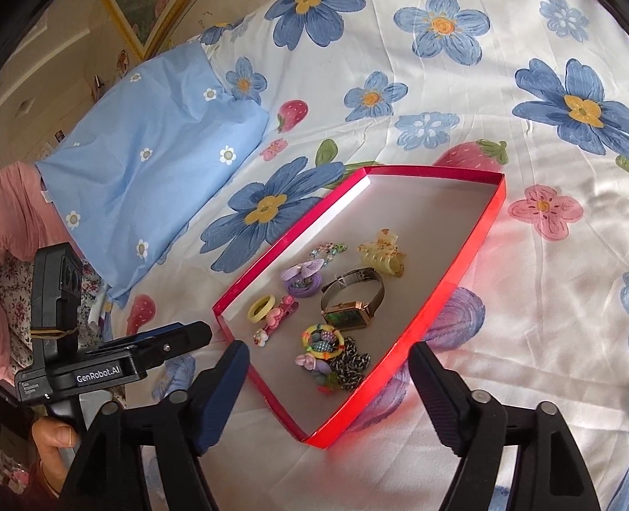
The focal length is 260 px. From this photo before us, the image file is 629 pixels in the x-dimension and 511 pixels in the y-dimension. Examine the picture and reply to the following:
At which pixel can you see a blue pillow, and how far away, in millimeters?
(151, 162), 634 millimeters

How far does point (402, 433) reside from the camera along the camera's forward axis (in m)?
0.121

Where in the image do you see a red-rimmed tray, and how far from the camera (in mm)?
[470,255], 179 mm

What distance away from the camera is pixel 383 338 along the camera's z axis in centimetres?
18.3

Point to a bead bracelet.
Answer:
[323, 340]

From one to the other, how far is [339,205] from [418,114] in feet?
0.759

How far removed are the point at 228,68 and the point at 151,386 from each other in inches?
33.18

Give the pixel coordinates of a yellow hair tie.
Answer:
(262, 308)

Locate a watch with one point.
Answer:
(355, 302)

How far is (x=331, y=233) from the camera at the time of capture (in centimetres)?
32.9

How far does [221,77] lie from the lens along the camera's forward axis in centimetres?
67.3

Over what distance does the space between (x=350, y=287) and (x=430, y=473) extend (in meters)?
0.174

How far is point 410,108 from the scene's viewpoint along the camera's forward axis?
16.39 inches

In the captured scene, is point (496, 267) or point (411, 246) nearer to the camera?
point (496, 267)

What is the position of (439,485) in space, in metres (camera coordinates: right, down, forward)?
(0.065, 0.120, 0.084)

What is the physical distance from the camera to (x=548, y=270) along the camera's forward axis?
14.4 centimetres

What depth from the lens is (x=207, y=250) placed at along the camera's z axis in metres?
0.448

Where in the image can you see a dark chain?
[353, 366]

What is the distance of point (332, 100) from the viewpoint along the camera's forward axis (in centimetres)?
53.8

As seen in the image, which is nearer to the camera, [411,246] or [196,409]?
[196,409]

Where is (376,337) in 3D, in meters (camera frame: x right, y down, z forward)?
(0.047, 0.061, 0.186)

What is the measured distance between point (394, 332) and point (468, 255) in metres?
0.083

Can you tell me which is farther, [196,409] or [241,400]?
[241,400]
